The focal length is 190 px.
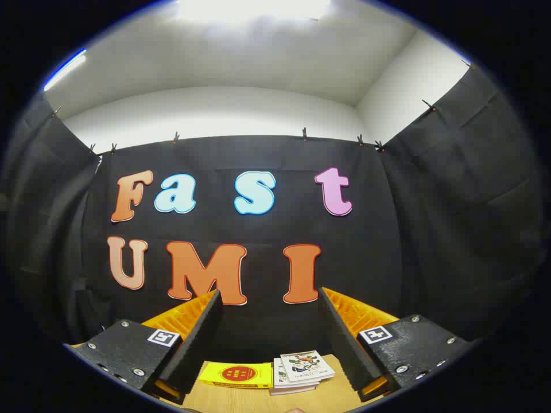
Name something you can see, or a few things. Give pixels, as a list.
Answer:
- books [300,370]

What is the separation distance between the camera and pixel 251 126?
1.796 meters

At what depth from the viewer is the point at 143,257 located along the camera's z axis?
0.691m

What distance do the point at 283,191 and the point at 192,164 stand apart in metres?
0.539

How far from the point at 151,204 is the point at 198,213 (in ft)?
0.943

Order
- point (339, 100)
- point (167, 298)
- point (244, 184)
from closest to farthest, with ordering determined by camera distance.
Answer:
point (167, 298)
point (244, 184)
point (339, 100)

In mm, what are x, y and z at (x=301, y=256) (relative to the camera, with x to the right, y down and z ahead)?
(112, 244, 780)

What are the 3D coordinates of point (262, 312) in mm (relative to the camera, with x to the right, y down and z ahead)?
(-50, 486, 642)

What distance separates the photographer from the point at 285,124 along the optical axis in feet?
6.304

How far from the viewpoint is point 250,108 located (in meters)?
1.900

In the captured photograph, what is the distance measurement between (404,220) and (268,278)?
0.831 meters

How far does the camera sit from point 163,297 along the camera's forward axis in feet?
2.019

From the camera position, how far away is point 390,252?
839 mm

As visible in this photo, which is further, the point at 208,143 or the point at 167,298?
the point at 208,143

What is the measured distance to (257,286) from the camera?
27.42 inches

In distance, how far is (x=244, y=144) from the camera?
1050 mm

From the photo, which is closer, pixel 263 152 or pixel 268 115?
pixel 263 152

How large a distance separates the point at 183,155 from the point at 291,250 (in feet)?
2.847
